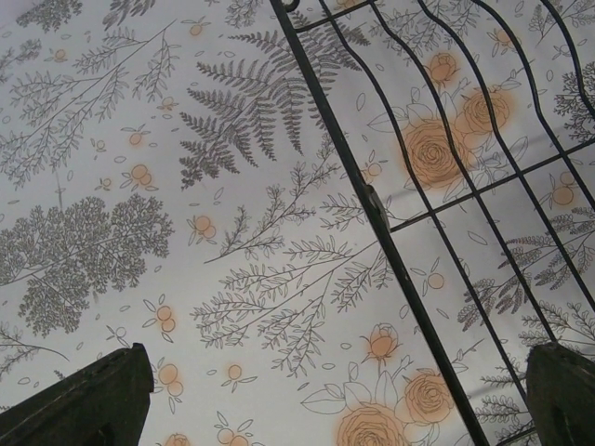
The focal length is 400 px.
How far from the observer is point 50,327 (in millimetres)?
275

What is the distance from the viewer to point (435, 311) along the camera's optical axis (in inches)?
8.90

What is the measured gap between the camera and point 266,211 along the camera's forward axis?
257 mm

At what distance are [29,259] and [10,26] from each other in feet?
0.602

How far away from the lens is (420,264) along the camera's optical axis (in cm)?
23.2

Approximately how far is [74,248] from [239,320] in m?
0.126

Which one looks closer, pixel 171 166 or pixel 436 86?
pixel 436 86

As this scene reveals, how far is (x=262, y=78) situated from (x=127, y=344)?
0.633 feet

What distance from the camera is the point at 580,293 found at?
21.1 centimetres

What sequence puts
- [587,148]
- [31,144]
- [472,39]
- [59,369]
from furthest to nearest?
[31,144]
[59,369]
[472,39]
[587,148]

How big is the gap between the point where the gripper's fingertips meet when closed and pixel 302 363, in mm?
151

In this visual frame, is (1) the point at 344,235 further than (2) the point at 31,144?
No

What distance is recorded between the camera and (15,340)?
10.97 inches

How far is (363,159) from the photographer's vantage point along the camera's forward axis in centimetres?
24.9

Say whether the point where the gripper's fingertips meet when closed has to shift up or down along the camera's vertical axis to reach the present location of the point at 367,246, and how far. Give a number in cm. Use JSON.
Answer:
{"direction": "up", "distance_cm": 2.0}

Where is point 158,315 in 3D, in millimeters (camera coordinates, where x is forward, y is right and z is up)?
(261, -87, -58)

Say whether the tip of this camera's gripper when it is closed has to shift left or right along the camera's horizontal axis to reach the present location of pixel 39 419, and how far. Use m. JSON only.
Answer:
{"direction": "left", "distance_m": 0.049}

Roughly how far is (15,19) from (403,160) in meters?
0.315

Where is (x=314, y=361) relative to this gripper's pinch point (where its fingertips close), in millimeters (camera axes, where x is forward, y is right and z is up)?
(141, 1, -47)

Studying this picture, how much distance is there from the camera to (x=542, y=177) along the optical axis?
225 mm

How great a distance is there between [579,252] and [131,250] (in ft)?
0.898

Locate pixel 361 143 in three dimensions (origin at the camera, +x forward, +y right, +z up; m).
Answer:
(0.251, 0.040, 0.050)

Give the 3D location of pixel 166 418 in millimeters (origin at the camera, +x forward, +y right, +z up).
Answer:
(249, -78, -118)

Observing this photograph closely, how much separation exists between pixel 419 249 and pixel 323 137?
0.302ft

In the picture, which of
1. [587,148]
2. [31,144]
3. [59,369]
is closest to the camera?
[587,148]

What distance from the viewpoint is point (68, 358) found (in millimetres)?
269

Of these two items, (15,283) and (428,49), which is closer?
(428,49)
